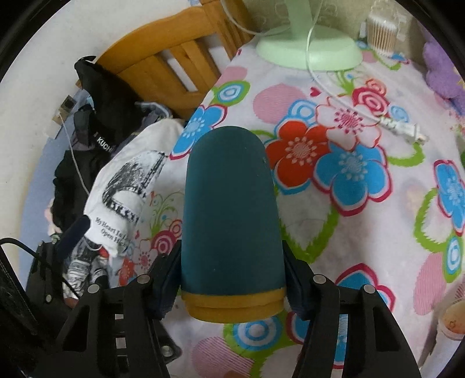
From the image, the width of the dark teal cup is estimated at 53 millimeters.
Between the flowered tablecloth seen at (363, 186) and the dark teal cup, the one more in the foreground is the dark teal cup.
